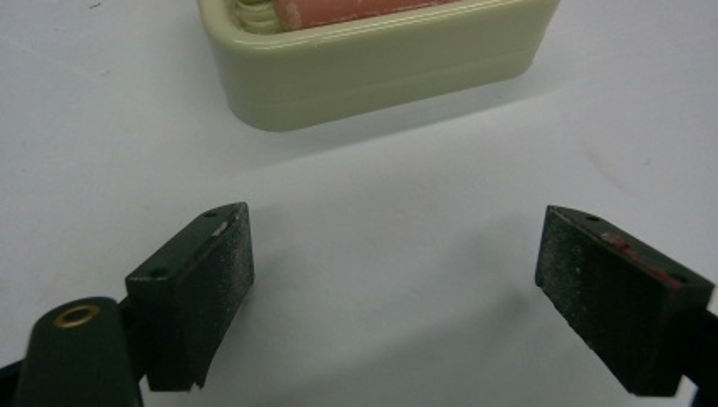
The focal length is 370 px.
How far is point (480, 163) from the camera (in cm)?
12.5
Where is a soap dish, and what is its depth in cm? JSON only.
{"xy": [310, 77], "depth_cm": 11.1}
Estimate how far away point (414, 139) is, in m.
0.128
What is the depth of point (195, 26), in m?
0.149
